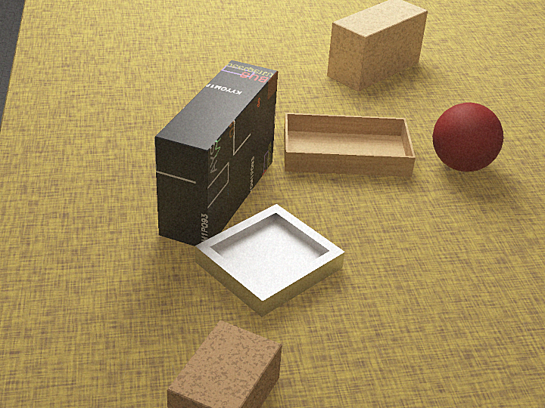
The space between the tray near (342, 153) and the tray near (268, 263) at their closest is 8 cm.
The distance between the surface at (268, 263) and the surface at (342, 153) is 19 cm.
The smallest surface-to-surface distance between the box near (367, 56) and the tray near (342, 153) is 9 cm.
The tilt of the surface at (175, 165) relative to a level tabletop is 90 degrees.
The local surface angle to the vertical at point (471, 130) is 42 degrees.
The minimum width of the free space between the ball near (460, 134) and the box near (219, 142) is 15 cm.
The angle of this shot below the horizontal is 37 degrees.
